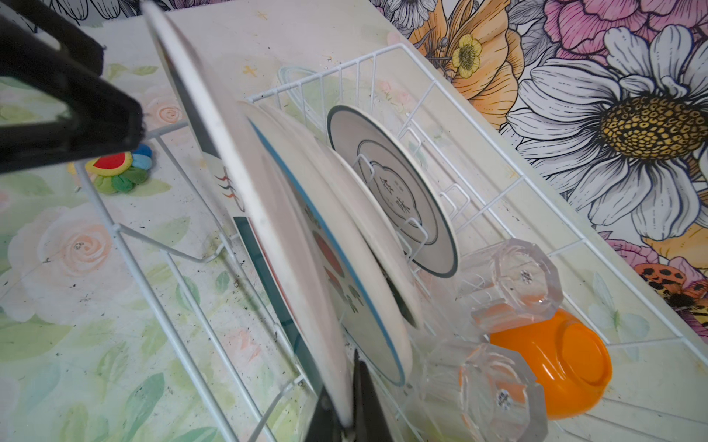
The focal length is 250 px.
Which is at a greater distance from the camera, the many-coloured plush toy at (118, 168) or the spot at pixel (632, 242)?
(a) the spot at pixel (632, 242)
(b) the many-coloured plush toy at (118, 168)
(a)

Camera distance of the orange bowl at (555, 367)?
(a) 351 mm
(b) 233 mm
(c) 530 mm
(b)

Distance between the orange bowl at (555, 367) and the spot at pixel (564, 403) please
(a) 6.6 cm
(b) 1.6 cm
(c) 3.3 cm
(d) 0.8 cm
(c)

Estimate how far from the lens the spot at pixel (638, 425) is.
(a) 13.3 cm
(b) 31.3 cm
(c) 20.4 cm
(b)

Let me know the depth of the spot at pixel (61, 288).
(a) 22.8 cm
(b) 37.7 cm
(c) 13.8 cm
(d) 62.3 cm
(a)

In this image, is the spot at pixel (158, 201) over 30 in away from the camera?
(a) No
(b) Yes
(a)

